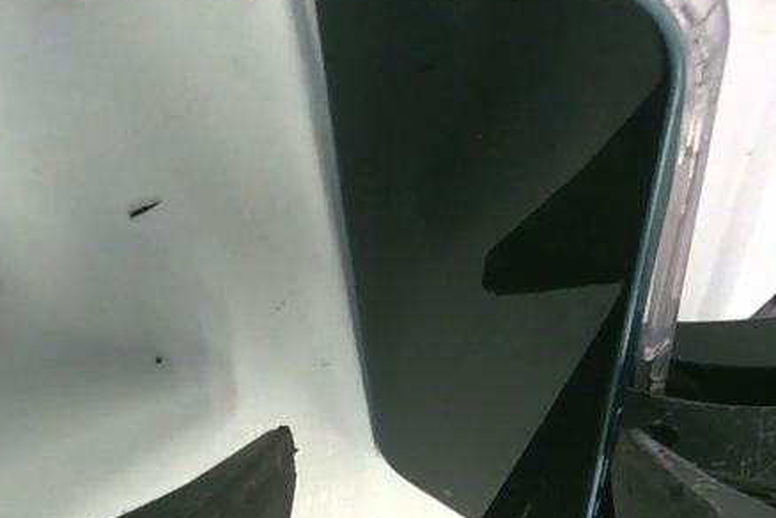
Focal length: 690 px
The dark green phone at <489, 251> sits 4.2 centimeters from the gripper's fingertips.
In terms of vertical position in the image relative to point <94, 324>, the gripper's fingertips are further down.
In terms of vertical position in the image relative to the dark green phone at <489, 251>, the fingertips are further down.
